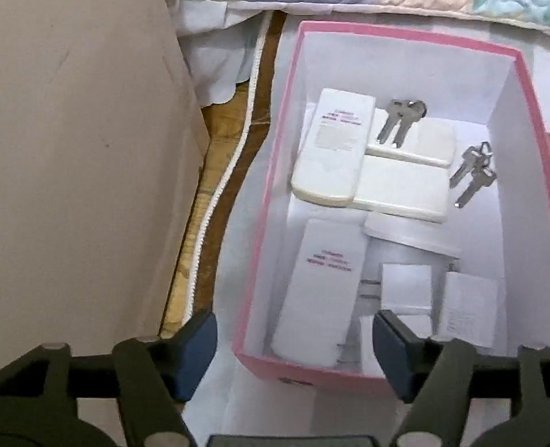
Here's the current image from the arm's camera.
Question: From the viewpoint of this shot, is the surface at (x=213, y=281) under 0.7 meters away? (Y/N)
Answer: Y

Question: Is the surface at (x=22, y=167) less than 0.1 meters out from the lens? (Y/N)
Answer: N

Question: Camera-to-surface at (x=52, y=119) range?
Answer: 0.191 meters

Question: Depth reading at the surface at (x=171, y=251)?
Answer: 0.363 meters

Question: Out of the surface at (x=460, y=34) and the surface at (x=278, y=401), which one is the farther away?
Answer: the surface at (x=460, y=34)

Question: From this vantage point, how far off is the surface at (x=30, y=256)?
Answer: 0.186 meters

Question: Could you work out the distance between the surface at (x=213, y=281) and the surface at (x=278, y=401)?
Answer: 0.117 meters

